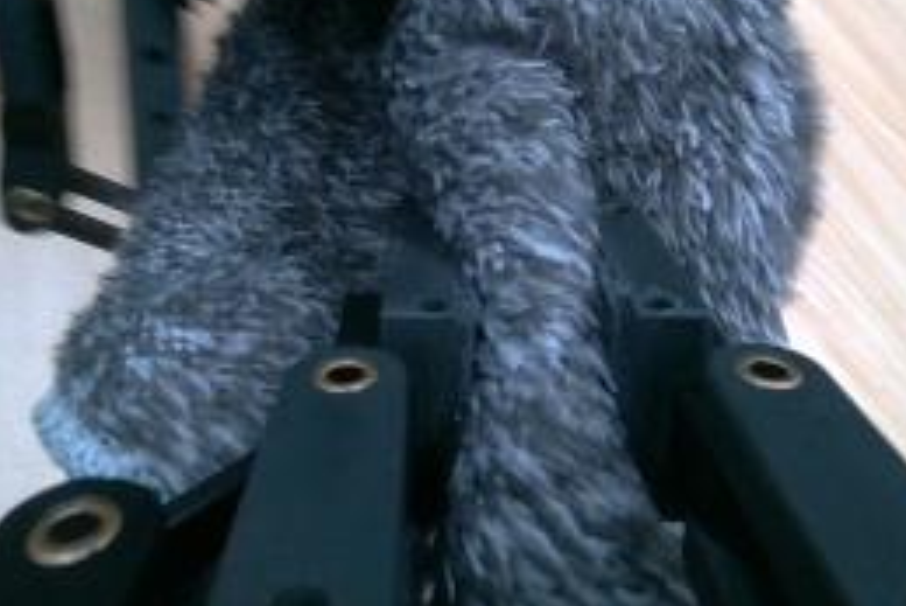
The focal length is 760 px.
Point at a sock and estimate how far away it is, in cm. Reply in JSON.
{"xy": [582, 40], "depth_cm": 9.3}
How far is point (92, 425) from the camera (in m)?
0.095
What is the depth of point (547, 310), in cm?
8.1
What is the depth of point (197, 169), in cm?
10.6
